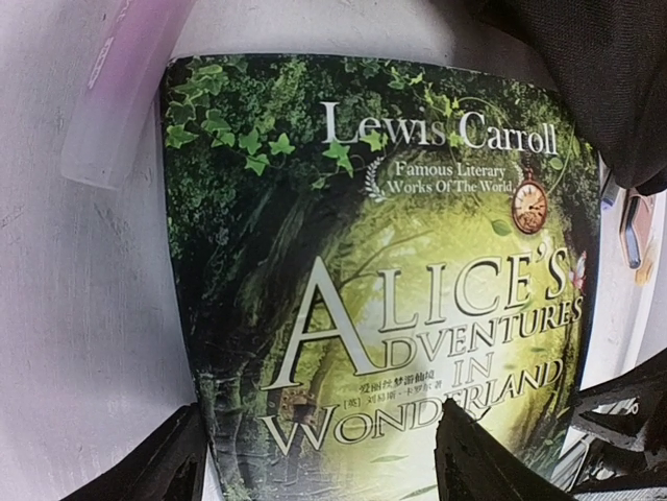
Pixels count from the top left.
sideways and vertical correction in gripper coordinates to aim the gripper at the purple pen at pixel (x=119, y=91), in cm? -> Left by 6.1 centimetres, up by 9.8 centimetres
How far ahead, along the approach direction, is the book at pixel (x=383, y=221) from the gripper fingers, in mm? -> About 29 millimetres
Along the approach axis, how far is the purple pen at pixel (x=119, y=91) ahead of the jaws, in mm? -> About 23 millimetres
